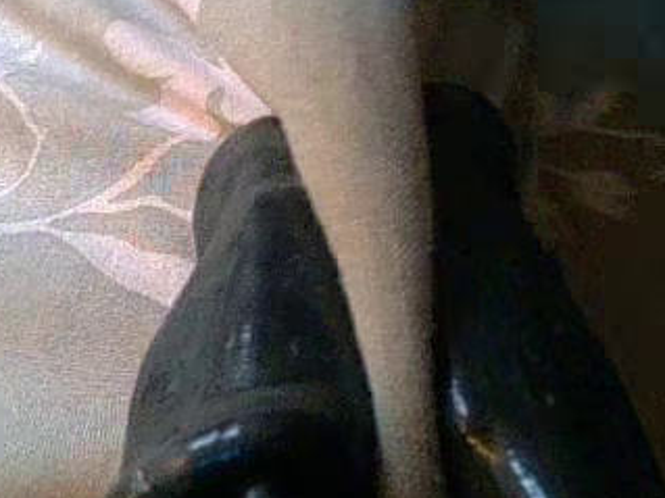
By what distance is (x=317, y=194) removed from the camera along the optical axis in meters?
0.063

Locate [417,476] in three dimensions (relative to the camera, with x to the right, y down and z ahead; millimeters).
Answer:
(6, 16, 58)

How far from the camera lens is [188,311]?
6.2cm

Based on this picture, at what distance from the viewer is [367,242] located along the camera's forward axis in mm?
61

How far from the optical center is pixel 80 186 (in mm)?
102

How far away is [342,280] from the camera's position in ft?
0.198

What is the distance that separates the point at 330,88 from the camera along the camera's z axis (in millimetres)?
65

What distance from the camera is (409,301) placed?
0.195 ft

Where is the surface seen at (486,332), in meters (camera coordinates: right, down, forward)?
(0.011, 0.006, 0.058)

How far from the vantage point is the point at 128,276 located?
9.6 centimetres

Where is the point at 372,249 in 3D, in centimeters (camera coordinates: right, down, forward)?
(0.3, 0.0, 6.1)

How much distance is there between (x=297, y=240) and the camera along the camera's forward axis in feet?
0.200
